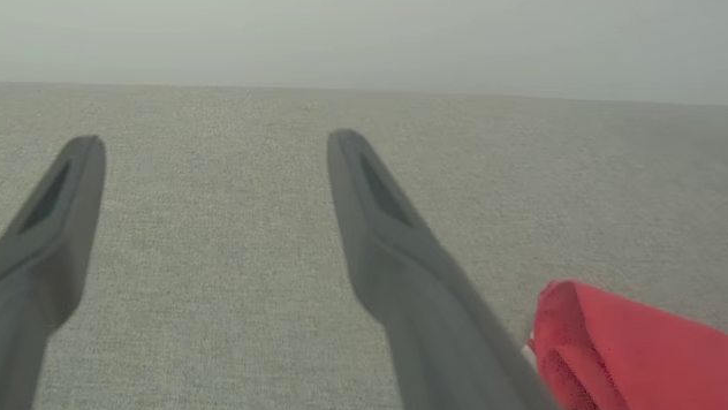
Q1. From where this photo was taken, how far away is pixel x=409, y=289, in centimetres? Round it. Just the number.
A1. 8

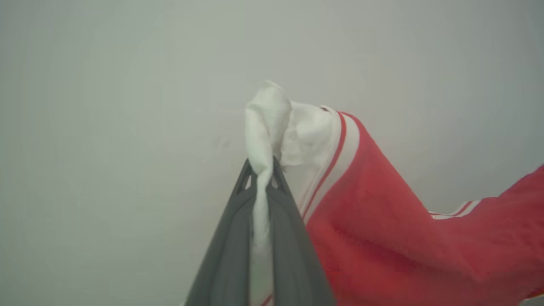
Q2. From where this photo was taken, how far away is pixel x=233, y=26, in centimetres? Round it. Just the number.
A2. 25

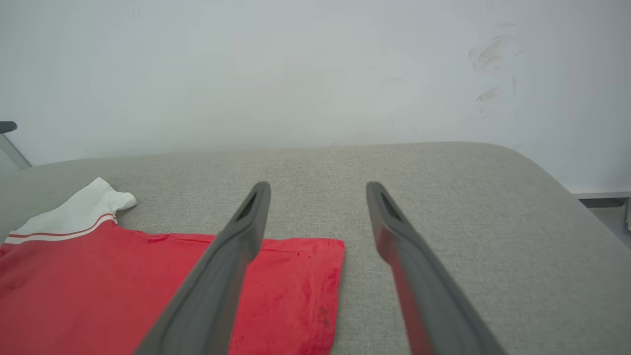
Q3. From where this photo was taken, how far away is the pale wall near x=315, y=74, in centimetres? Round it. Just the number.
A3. 54

